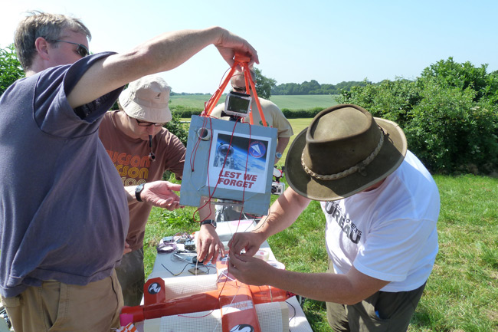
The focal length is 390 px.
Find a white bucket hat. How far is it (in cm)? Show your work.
Pixel: (147, 100)
Edges: (122, 92), (168, 107)
Span in pixels = sqrt((168 - 122)^2 + (107 - 92)^2) = 48 px
Actual span ≈ 22.8 cm
Distance from the camera = focal length * actual span / span in pixels = 390 * 22.8 / 48 = 185.2 cm
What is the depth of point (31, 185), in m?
1.13
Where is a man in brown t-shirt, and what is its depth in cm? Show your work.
Pixel: (145, 166)
Edges: (138, 304), (140, 78)
Span in pixels = sqrt((140 - 138)^2 + (304 - 78)^2) = 226 px
Actual span ≈ 111.4 cm
Distance from the camera = focal length * actual span / span in pixels = 390 * 111.4 / 226 = 192.2 cm
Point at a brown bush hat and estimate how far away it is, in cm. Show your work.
Pixel: (343, 153)
Edges: (286, 175), (401, 132)
Span in pixels = sqrt((401 - 286)^2 + (175 - 132)^2) = 123 px
Actual span ≈ 39.1 cm
Distance from the camera = focal length * actual span / span in pixels = 390 * 39.1 / 123 = 124.0 cm
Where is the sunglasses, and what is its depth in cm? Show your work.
Pixel: (79, 49)
Edges: (50, 41), (89, 53)
Span in pixels = sqrt((89 - 50)^2 + (53 - 41)^2) = 41 px
Actual span ≈ 14.5 cm
Distance from the camera = focal length * actual span / span in pixels = 390 * 14.5 / 41 = 137.9 cm
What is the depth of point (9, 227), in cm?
117.0
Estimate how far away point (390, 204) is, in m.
1.30
